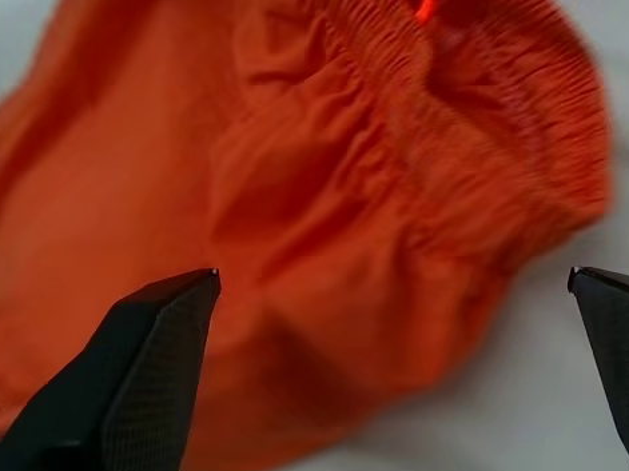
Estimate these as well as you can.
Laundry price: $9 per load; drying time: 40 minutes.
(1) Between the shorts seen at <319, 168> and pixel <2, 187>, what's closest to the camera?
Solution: The shorts seen at <319, 168>.
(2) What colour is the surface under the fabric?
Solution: Light grey or white
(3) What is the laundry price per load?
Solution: $9 per load
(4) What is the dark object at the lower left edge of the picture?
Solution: It is one of the gripper's fingers.
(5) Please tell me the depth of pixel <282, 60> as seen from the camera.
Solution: ~5.4 inches.
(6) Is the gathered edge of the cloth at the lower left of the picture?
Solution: No, the gathered edge is toward the upper right.
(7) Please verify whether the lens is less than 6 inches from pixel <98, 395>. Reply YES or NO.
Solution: YES.
